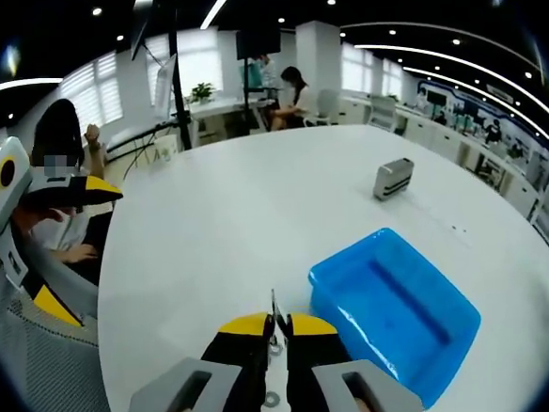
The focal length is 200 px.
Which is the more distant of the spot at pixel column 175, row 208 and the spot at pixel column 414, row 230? The spot at pixel column 175, row 208.
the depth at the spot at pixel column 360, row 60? 404.4 centimeters.
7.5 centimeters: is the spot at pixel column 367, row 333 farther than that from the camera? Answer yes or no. Yes.
